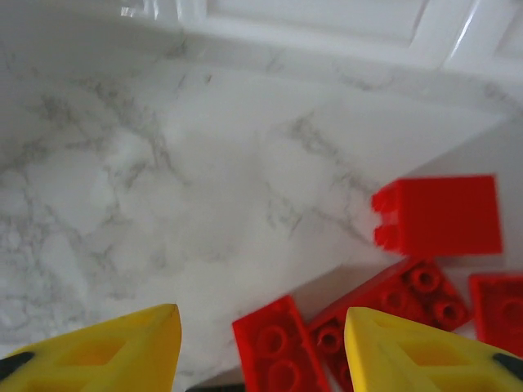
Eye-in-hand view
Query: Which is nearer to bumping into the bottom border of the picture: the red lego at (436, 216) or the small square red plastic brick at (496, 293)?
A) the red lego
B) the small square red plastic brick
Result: B
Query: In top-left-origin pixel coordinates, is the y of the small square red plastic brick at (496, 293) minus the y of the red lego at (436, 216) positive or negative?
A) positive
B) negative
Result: A
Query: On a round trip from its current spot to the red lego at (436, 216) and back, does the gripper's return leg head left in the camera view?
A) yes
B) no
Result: A
